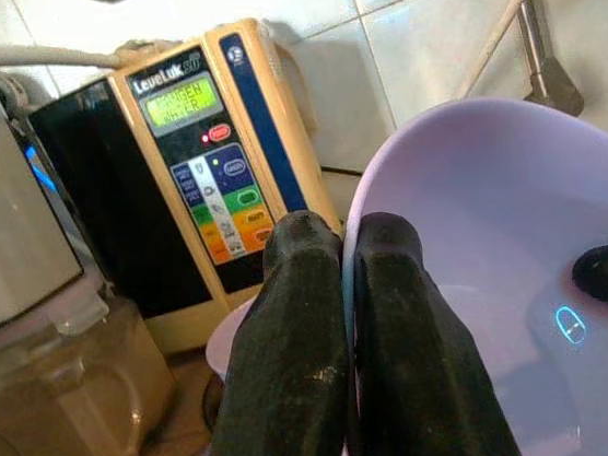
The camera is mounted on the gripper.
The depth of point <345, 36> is 50.6 centimetres.
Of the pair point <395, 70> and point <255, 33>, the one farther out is point <395, 70>.
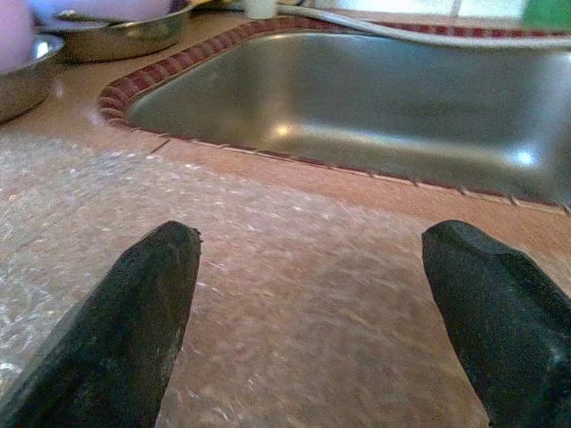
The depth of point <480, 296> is 7.4 centimetres.
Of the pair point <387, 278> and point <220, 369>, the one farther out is point <387, 278>.
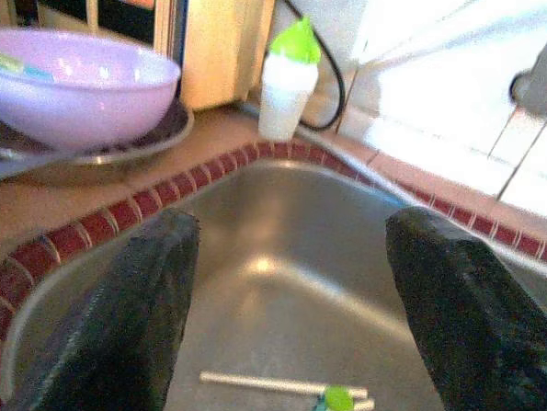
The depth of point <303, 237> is 40.3 centimetres.
